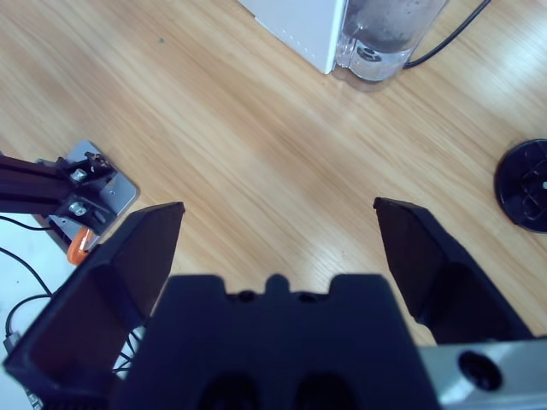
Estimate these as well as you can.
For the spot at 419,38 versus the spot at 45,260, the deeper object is the spot at 45,260.
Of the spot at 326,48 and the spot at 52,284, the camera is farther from the spot at 52,284.
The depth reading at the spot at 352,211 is 31.1 centimeters.
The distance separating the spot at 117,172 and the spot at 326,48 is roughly 29.5 centimeters.
